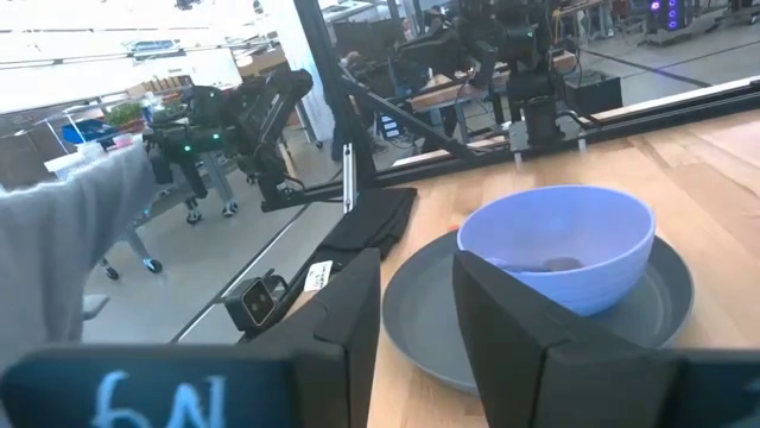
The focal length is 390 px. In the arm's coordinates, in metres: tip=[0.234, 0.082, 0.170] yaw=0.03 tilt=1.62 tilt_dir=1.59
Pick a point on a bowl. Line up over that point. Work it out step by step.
Bowl: pixel (558, 244)
Going straight down, the gripper lands: below the picture
Error right in the picture ≈ 0.126 m
Error up in the picture ≈ 0.256 m
Picture right, in the arm's axes = (cos(yaw), sin(yaw)) = (cos(0.03), sin(0.03)) = (1.000, 0.030)
Picture up, in the arm's axes = (-sin(yaw), cos(yaw)) = (-0.030, 1.000)
Move = error right · picture right + error up · picture up = 0.126 · (1.000, 0.030) + 0.256 · (-0.030, 1.000) = (0.118, 0.260) m
Goal = tip + move = (0.234, 0.082) + (0.118, 0.260) = (0.352, 0.342) m
Length of the move = √(0.118² + 0.260²) = 0.286 m
Lined up already (within 0.02 m)? 0.286 ≥ 0.02, so no
